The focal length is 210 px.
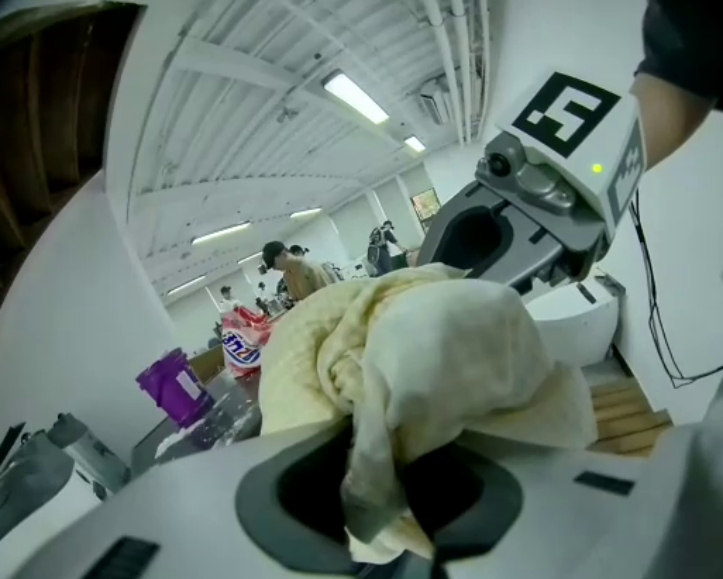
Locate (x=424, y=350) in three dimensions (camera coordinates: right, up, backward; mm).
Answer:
(24, -23, -77)

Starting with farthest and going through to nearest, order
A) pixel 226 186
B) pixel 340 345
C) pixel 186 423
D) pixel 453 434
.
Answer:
pixel 226 186 > pixel 186 423 > pixel 340 345 > pixel 453 434

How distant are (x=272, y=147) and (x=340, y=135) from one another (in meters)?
1.032

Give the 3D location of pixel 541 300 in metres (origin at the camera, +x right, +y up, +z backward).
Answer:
(1.306, -0.055, -1.258)

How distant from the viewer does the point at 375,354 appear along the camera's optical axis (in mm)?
87

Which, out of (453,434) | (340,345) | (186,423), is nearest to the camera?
(453,434)

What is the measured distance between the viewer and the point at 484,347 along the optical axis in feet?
0.254

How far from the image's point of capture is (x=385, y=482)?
0.063m

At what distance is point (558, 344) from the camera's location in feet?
3.523

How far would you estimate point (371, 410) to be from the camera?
0.250 feet

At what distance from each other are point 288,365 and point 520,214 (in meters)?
0.171

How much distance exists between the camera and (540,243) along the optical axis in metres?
0.105

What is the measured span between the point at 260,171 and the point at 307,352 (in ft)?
11.408

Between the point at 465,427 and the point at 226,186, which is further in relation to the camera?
the point at 226,186

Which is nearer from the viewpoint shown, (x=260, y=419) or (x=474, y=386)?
(x=474, y=386)

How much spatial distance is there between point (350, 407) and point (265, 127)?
8.962ft

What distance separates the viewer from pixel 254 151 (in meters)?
2.220

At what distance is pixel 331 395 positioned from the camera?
0.095 metres

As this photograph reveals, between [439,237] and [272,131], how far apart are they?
9.018 ft

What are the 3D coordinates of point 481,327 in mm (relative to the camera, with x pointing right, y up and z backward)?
(49, -15, -78)

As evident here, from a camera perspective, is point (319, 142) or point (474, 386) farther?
point (319, 142)

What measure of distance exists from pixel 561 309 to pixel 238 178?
3.751 metres

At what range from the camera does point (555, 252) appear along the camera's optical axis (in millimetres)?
99
